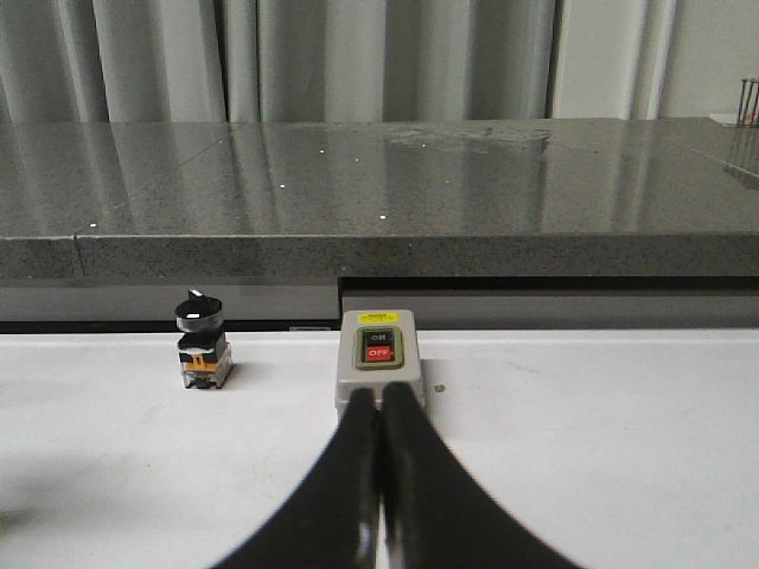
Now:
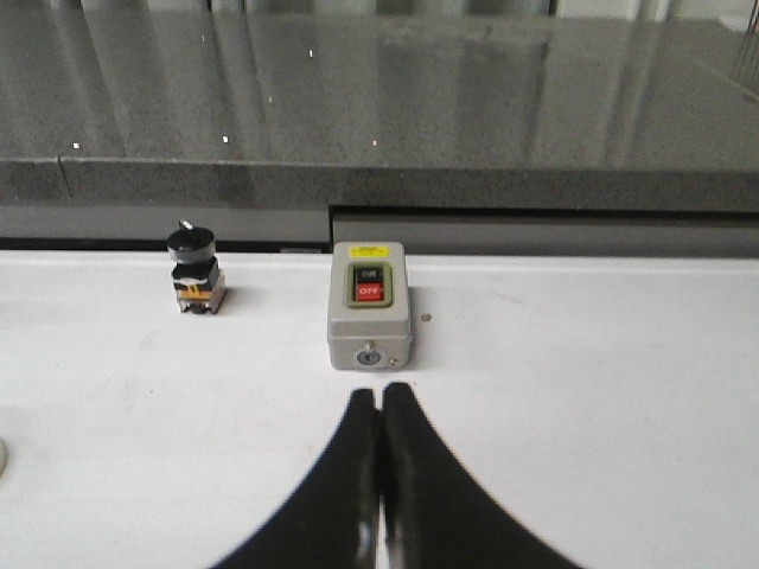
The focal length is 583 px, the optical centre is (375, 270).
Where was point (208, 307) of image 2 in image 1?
[213, 381]
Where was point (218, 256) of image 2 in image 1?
[226, 333]
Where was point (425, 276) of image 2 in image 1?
[437, 349]
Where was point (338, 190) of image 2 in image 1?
[347, 261]
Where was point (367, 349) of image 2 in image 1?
hidden
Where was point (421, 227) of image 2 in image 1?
[431, 299]
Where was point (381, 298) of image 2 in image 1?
[391, 359]
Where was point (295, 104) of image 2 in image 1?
[306, 190]
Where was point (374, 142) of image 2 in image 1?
[382, 217]
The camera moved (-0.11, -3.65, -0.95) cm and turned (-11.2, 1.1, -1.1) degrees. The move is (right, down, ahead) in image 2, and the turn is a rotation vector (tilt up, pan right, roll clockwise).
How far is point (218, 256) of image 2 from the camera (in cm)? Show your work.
In image 1: (226, 333)
Lens distortion: small
Corrected for the turn = (226, 333) rotated by (11.2, -1.1, 1.1) degrees = (214, 216)
Shift in y = 216 − 256 = -40 px
Pixels from centre = 216 − 270 = -54 px
Depth = (focal length × move down − pixels from centre × move ahead) ÷ shift = (583 × (-3.65) − (-54) × (-0.95)) ÷ (-40) = (-2127.95 − 51.3) ÷ (-40) = -2179.25 ÷ (-40) = 54.5 cm
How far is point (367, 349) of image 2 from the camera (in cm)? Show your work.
In image 1: hidden, so can't triangulate
Depth ≈ 40.8 cm
